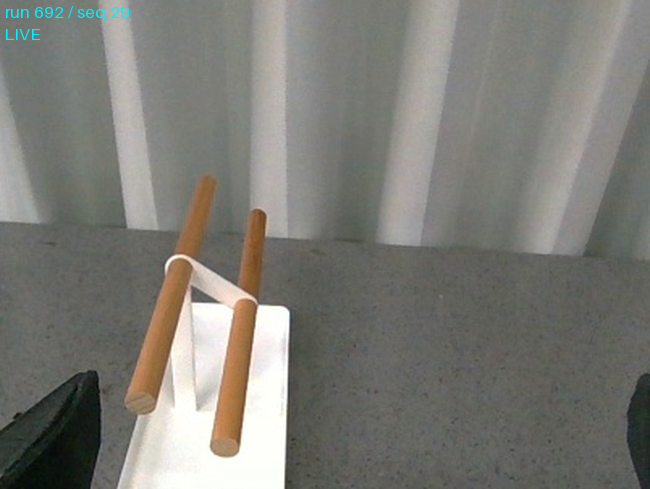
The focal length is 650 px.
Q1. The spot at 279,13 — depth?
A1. Around 575 mm

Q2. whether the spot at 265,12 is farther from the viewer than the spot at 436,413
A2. Yes

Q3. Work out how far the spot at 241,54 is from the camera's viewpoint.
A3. Around 623 mm

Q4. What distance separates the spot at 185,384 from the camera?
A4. Around 471 mm

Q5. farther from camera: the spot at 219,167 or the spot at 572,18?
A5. The spot at 219,167

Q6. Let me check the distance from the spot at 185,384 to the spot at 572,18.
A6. Around 477 mm

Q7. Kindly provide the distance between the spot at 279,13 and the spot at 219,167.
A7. Around 193 mm

